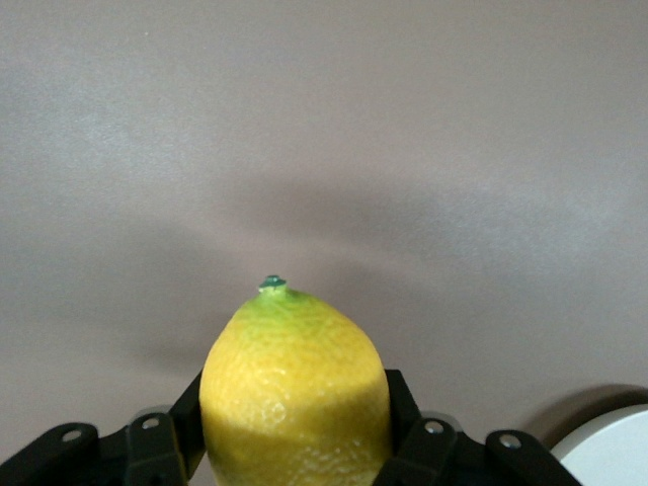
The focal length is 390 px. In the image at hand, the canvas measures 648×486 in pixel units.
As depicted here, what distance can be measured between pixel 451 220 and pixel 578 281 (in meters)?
0.102

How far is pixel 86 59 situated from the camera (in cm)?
19.5

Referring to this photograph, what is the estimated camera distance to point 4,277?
208 millimetres

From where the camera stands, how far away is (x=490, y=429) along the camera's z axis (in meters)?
0.270

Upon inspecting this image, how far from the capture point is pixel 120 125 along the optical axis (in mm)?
203

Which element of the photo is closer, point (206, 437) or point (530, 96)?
point (206, 437)

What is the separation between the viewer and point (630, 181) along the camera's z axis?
25.2 cm

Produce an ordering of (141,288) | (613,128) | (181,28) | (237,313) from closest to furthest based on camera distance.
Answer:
1. (237,313)
2. (181,28)
3. (141,288)
4. (613,128)

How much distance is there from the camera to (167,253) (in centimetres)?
21.8

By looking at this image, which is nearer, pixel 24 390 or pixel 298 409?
pixel 298 409

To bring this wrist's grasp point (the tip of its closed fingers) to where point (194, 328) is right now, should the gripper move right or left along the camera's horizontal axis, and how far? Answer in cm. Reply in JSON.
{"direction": "left", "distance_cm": 6.7}

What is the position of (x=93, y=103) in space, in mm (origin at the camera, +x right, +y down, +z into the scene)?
(-119, -73, 199)

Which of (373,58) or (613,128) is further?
(613,128)

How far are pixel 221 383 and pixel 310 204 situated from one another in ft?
0.430

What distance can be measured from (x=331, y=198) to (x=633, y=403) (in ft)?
0.877

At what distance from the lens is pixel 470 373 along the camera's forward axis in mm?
260

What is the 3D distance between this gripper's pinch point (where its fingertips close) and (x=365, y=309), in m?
0.087

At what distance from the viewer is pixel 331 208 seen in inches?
8.91

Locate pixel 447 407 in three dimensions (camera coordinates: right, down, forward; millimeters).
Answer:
(80, 107, 262)

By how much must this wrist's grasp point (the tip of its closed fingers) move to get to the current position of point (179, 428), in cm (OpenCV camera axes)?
(-3.4, -0.8, -4.7)

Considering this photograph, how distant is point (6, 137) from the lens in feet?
0.643

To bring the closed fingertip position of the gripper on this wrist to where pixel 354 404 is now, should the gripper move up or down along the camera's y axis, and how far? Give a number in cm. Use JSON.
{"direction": "up", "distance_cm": 1.9}

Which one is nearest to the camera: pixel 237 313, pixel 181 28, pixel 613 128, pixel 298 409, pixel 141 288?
pixel 298 409

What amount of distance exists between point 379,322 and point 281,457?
0.490 feet

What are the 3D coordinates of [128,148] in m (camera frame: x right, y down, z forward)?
(-0.105, -0.052, 0.205)

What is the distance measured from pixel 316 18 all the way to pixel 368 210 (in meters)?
0.107
